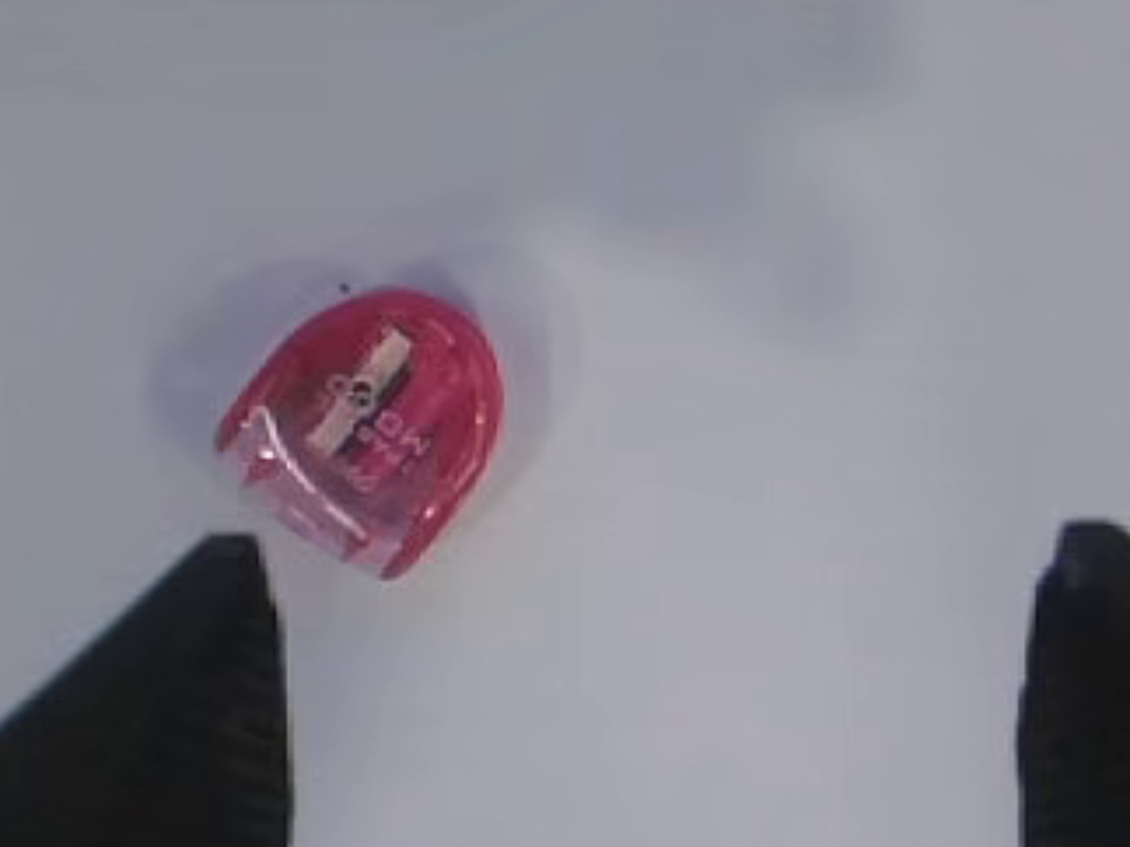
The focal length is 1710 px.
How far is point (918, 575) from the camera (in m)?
0.277
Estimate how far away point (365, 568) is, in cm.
26.0
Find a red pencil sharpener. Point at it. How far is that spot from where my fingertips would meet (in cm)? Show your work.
Where the fingertips would meet: at (647, 577), depth ≈ 12.1 cm
Red pencil sharpener: at (358, 439), depth ≈ 25.8 cm
Forward = object depth - fingertip depth = 25.8 - 12.1 = 13.7 cm
Right of the fingertips ≈ -4.5 cm
Down from the fingertips ≈ 0.8 cm
Straight-line distance = √(forward² + right² + down²) = √(13.7² + (-4.5)² + 0.8²) = 14.4 cm
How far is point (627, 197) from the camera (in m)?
0.275
